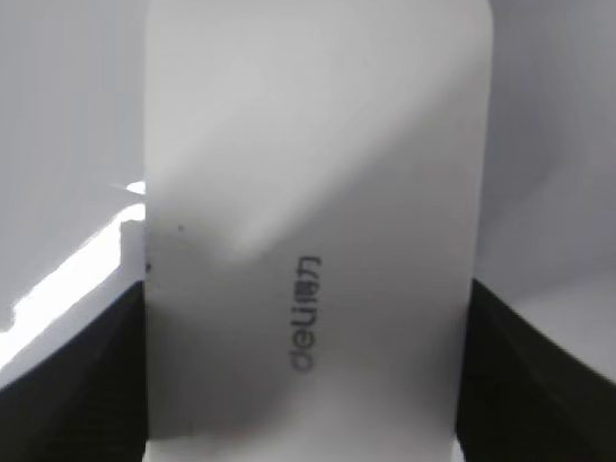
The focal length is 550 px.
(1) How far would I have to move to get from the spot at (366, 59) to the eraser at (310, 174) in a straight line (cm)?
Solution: ~2.2 centimetres
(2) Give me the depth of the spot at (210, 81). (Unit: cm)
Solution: ~9.5 centimetres
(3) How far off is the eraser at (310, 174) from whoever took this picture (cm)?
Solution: ~9.8 centimetres
